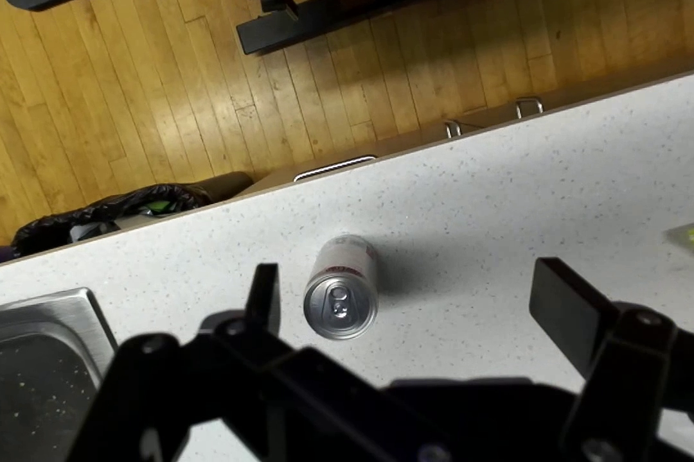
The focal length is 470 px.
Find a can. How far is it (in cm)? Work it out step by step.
Position in the image: (340, 290)
Edge pixels: (306, 287), (376, 287)
Apparent span = 376 - 306 = 70 px
Actual span ≈ 5.2 cm
Distance from the camera = focal length * actual span / apparent span = 470 * 5.2 / 70 = 34.9 cm
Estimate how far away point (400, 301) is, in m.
0.446
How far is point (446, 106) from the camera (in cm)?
121.0
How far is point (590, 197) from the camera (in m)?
0.404
